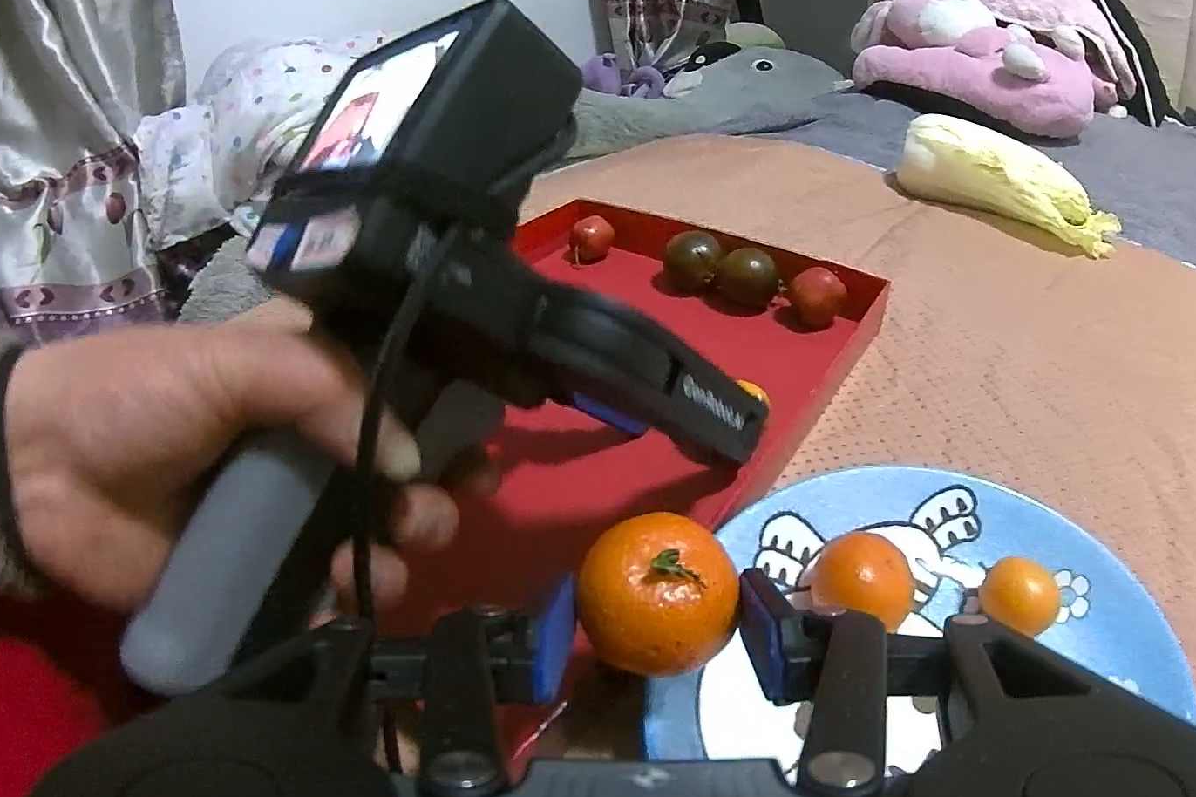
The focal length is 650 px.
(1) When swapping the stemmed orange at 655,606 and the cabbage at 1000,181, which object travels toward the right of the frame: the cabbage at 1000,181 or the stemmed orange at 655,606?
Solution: The stemmed orange.
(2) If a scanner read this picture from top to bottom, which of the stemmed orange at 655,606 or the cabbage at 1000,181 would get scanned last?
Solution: The stemmed orange.
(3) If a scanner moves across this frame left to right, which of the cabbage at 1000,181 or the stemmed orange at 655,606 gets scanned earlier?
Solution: The stemmed orange.
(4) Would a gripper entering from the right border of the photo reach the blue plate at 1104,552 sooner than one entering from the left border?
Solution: Yes.
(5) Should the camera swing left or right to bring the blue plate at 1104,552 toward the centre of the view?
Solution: Right.
